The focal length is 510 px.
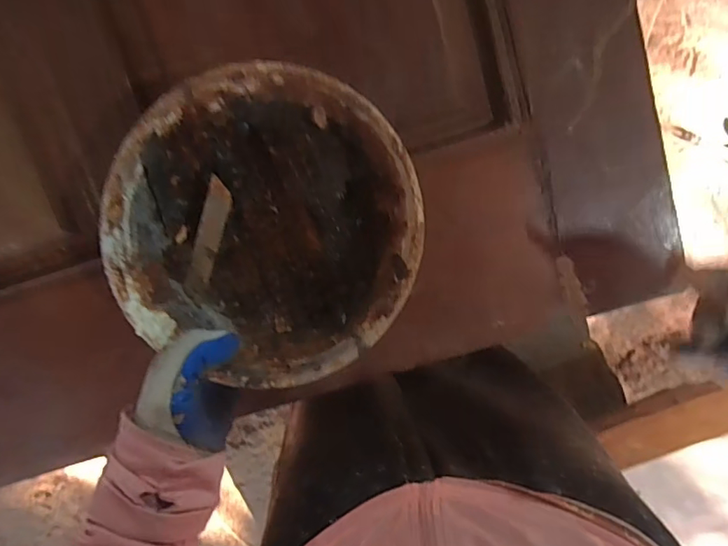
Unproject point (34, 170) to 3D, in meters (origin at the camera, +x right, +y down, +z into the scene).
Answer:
(-0.275, -0.086, 0.404)

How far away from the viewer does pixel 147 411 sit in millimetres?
319

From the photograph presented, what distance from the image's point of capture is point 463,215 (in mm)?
414

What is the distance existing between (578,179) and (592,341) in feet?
3.11

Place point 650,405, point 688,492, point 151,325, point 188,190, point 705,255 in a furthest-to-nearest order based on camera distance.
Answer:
1. point 705,255
2. point 650,405
3. point 688,492
4. point 188,190
5. point 151,325

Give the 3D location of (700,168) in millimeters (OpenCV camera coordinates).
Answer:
(728, -228, 1173)

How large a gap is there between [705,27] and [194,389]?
129.6 cm

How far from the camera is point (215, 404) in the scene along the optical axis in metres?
0.36

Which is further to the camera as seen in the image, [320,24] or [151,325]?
[320,24]

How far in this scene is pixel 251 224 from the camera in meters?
0.39

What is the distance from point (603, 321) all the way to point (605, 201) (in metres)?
0.92

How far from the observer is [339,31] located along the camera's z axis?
381mm

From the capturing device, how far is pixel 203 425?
346 millimetres

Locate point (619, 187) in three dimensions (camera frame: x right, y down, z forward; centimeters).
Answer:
(19.8, -6.6, 41.6)

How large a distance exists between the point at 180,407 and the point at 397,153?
0.707 ft

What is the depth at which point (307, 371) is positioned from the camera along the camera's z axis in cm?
34.3

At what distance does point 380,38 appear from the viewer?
1.270 feet

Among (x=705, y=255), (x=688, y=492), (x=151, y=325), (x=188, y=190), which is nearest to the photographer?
(x=151, y=325)

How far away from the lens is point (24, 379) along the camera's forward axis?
420 mm

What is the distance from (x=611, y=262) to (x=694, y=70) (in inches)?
38.36

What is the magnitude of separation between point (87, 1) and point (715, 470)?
110.2 cm

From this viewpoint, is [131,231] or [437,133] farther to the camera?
[437,133]
